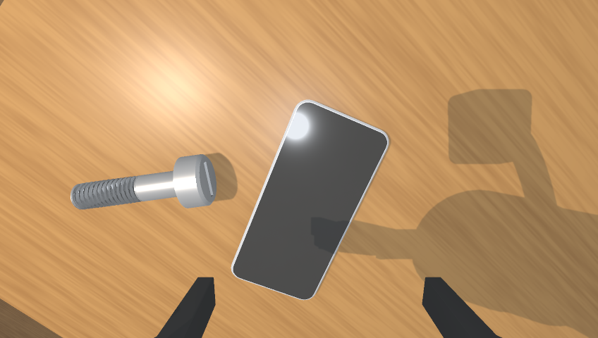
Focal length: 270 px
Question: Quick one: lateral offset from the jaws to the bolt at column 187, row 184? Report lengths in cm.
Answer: left 8.2

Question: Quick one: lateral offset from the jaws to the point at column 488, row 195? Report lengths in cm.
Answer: right 15.1

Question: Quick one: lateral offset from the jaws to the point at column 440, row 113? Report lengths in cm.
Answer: right 10.2

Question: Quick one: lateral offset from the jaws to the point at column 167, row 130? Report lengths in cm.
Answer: left 10.9

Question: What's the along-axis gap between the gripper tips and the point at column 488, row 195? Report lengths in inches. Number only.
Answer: 4.5

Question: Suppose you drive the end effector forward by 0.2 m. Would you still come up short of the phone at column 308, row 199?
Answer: no

